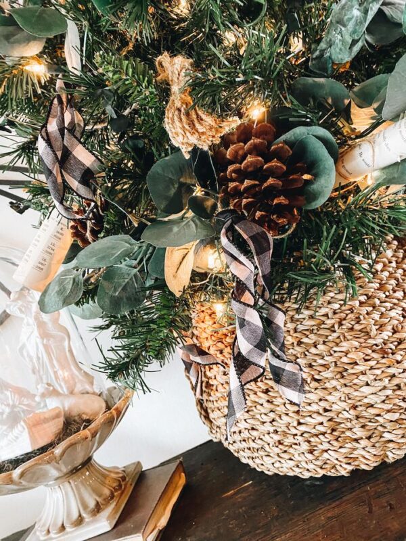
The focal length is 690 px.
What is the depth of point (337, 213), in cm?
61.0
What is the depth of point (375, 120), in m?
0.58
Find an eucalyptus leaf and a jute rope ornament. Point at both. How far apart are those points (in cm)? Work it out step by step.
Eucalyptus leaf: pixel (315, 169), depth ≈ 54.2 cm
Jute rope ornament: pixel (183, 112), depth ≈ 55.2 cm
Gap across the image ≈ 11.4 cm
Depth gap = 55.2 − 54.2 = 1.0 cm
Total distance = √(gap across the image² + depth gap²) = √(11.4² + 1.0²) = 11.4 cm
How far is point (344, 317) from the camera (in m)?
0.62
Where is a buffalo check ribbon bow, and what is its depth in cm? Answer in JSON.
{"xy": [250, 325], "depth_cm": 54.1}
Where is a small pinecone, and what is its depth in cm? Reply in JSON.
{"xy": [261, 178], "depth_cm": 55.8}
